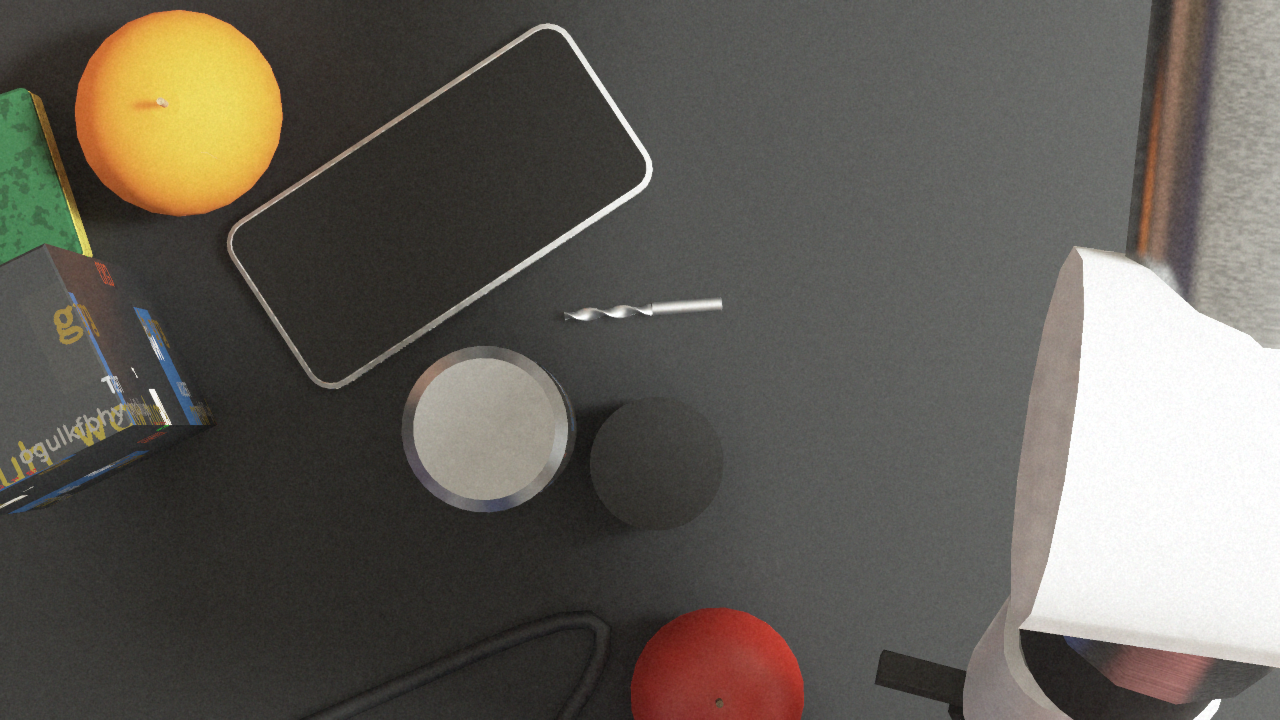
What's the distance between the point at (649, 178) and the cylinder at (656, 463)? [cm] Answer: About 10.7 cm.
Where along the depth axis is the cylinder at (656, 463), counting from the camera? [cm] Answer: About 110.0 cm.
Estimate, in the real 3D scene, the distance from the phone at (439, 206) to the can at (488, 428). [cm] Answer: About 15.0 cm.
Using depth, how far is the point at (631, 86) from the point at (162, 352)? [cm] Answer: About 19.4 cm.
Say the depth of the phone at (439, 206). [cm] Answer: About 113.6 cm.
